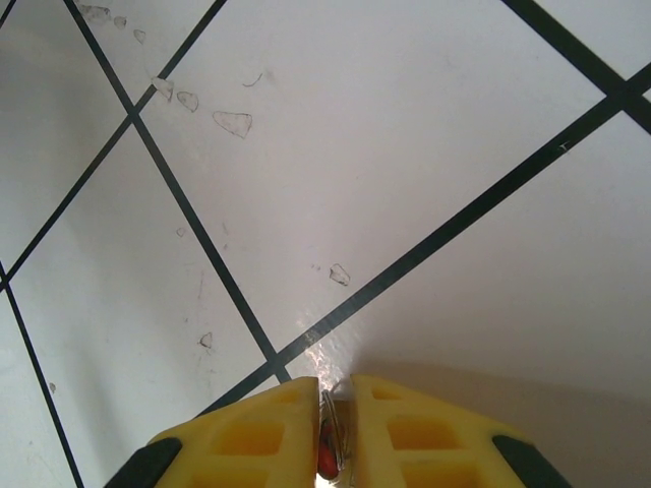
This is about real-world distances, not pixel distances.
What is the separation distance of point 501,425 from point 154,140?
129 mm

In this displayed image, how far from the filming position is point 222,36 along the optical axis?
0.123 m

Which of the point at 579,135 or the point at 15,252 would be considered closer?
the point at 579,135

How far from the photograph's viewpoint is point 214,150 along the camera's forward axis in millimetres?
123

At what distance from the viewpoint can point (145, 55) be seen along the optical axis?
0.138 m

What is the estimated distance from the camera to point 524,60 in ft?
0.279

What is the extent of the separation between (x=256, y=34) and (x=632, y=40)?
0.301ft

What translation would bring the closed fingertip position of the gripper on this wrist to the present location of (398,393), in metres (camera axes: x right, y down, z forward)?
(0.012, -0.006, -0.014)

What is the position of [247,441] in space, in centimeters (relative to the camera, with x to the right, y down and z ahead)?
(-1.4, 3.5, 7.2)

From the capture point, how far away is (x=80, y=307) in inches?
5.88

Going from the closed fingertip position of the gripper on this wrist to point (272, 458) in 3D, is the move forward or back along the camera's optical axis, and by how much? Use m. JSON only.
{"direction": "back", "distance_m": 0.034}

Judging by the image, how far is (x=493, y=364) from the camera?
0.086m

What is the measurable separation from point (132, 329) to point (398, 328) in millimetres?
93

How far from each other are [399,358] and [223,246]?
0.060 metres

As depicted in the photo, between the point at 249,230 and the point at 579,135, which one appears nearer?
the point at 579,135

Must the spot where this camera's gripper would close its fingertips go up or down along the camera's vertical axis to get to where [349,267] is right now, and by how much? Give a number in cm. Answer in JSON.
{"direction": "up", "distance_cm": 2.9}

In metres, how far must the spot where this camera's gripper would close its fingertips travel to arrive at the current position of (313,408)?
0.009

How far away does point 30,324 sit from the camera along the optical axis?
0.164m

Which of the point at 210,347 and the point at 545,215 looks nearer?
the point at 545,215

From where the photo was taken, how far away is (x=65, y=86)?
159 millimetres

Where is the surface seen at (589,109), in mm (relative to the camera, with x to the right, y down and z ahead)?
(53, -28, 80)

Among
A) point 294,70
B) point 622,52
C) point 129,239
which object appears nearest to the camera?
point 622,52

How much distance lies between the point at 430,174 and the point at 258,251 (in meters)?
0.051

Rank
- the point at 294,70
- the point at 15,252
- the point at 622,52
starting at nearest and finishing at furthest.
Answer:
the point at 622,52 → the point at 294,70 → the point at 15,252

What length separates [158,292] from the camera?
132 mm

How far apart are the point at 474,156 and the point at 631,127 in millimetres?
29

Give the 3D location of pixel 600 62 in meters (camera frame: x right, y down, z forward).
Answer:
(0.055, -0.037, 0.079)
